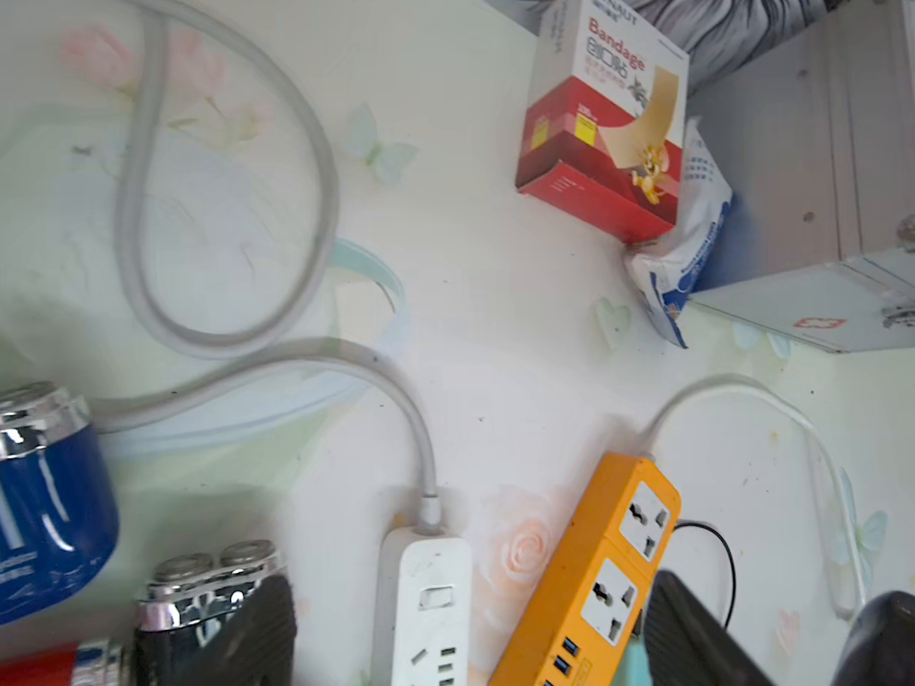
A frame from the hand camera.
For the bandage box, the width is 4 inches.
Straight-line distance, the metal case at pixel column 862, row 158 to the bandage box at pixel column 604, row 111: 6 inches.
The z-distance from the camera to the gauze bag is 13 inches.
